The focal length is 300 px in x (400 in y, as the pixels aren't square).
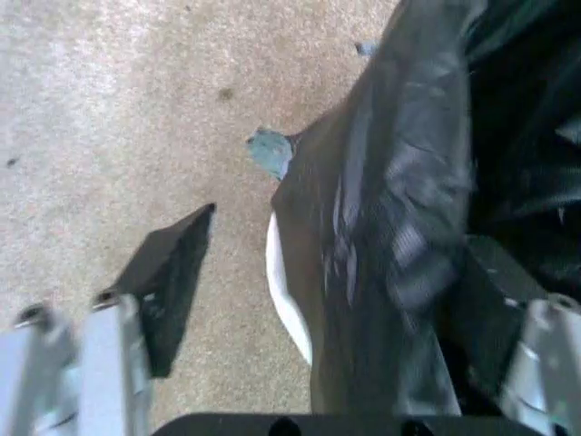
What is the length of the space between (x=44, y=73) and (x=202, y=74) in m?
0.168

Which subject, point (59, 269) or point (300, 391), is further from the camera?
point (300, 391)

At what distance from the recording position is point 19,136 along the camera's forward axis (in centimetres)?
30.8

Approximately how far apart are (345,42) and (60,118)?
0.365 metres

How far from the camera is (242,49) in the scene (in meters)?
0.377

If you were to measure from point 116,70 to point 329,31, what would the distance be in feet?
0.912

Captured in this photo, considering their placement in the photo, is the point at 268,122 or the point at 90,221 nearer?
the point at 90,221

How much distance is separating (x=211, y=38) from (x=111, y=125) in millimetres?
144

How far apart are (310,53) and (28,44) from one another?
326 millimetres

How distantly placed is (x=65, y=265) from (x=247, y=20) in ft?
1.003

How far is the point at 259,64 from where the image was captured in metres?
0.384

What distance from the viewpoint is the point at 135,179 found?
1.112 ft

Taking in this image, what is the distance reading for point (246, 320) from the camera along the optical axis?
371 millimetres

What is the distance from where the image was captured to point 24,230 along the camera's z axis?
306 mm

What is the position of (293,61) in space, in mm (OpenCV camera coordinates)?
(8, -162, 397)

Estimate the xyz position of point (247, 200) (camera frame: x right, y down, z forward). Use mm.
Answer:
(-52, -19, 378)

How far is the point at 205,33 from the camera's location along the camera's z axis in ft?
1.195

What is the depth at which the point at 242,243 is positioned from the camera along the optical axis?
14.71 inches

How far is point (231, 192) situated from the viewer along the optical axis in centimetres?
37.1

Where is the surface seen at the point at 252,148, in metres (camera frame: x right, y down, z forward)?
(-0.045, -0.070, 0.381)
